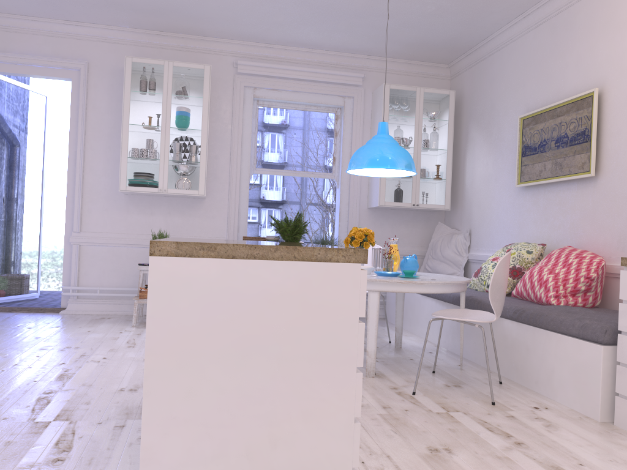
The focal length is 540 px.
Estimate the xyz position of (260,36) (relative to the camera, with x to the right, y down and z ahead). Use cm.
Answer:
(-55, -206, 562)

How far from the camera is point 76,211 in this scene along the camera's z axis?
5.50 m

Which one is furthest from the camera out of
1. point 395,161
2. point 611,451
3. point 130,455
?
point 395,161

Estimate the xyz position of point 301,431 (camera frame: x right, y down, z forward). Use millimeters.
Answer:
(-36, 595, 1647)

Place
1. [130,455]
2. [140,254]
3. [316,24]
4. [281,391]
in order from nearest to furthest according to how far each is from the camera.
[281,391], [130,455], [316,24], [140,254]

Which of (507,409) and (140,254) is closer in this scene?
(507,409)

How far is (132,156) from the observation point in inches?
206

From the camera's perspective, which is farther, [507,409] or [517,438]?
[507,409]

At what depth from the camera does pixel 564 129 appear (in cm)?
418

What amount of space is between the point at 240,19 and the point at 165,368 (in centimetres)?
440

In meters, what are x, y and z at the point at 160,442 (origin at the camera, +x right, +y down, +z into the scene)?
(-0.44, 0.60, 1.56)

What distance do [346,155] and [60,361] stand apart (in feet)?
12.2

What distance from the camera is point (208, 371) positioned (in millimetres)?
1591

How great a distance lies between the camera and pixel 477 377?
3.56 metres

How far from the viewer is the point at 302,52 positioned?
5941 mm

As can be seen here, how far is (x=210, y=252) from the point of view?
1.59 m

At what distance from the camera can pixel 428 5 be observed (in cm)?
471

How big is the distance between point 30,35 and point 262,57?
2321 mm

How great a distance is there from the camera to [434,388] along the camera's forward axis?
324 cm

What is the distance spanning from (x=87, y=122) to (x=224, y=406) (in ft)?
15.5

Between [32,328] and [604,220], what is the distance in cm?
456

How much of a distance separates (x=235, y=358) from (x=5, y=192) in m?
5.31

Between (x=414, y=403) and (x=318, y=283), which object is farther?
(x=414, y=403)
